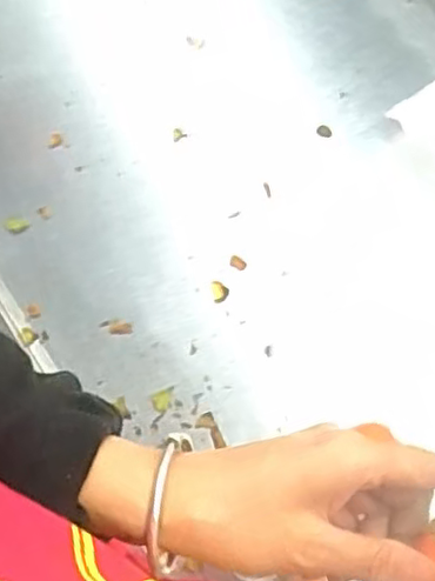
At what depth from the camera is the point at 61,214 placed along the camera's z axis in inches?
24.63

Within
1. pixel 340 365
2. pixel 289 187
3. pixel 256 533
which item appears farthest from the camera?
pixel 289 187

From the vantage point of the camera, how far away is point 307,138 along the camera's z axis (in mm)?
631

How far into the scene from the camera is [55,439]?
0.32m

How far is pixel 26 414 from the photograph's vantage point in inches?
12.76

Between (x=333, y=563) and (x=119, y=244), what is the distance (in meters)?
0.37

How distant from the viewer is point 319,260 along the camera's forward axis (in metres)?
0.58

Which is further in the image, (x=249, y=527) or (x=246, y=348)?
(x=246, y=348)

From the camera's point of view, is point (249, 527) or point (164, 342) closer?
point (249, 527)

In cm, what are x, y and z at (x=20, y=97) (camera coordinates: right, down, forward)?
(-16.6, -16.5, 66.2)

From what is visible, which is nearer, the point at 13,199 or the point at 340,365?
the point at 340,365

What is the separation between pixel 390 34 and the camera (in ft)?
2.19

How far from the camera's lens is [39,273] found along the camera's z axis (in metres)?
0.61

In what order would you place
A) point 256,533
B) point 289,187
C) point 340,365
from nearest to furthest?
point 256,533, point 340,365, point 289,187

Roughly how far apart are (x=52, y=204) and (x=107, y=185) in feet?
0.15

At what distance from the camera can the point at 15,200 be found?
628mm

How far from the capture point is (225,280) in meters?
0.59

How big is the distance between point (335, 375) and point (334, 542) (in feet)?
0.80

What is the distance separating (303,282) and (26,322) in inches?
8.61

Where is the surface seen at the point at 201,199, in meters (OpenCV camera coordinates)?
(-0.012, -0.075, 0.622)

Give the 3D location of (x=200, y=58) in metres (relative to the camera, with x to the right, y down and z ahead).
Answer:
(-0.013, -0.207, 0.673)

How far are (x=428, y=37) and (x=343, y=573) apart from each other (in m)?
0.52

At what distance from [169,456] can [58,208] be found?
0.34 metres
